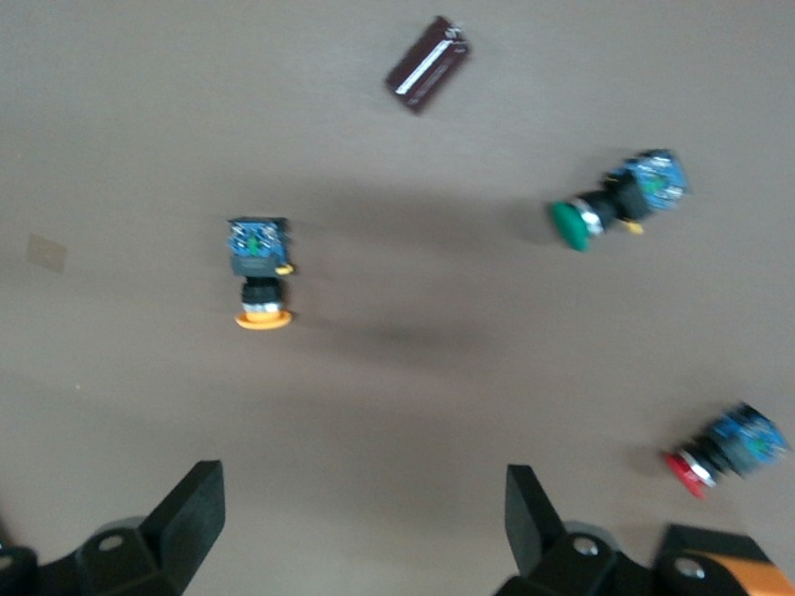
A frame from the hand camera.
If the red-capped switch at [727, 450] were picked up and set down at the yellow button at [260, 279], which way would it have moved across the image: left or right?
Answer:
Left
Hey, if I want the gripper to keep clear of the yellow button at [260, 279], should it head down or up in the picture?
Answer:
Down
Up or down: where is the red-capped switch at [727, 450] in the image relative to the yellow button at [260, 279]?
Answer:
Down
